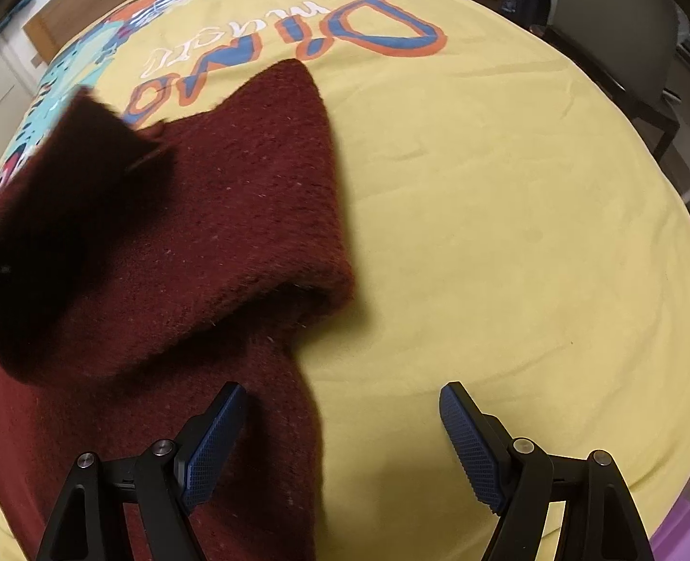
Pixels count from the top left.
Query: Work out how far the yellow cloth near 497,217 is from the camera's viewpoint.
Result: 14 centimetres.
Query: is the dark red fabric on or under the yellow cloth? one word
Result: On
Query: Between the spot near 231,217 and the surface at 463,73, how far is it?
Result: 22 centimetres.
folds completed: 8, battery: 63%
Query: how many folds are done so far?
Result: 8 folds are done so far.
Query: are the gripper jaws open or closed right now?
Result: The gripper is open.
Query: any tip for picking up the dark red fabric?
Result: Pinch a raised fold of it and lift slowly so the yellow cloth underneath doesn't get dragged along.
Query: Tell me the distance from the camera to the spot near 231,217.
Result: 13 centimetres.
